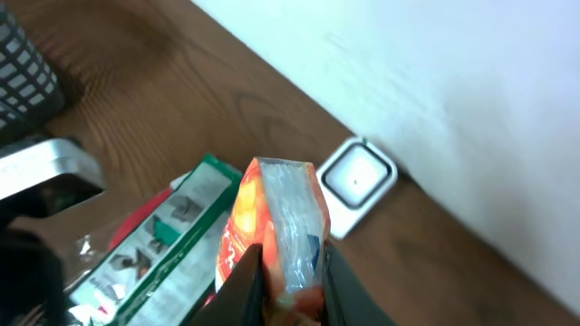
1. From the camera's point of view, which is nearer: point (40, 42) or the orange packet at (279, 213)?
The orange packet at (279, 213)
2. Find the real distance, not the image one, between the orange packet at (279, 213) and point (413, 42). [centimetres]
~33.8 cm
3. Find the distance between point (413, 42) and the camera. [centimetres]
~34.7 cm
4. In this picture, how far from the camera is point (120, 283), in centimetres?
~37.2 cm
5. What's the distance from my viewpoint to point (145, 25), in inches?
~26.5 in
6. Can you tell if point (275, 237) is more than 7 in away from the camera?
No
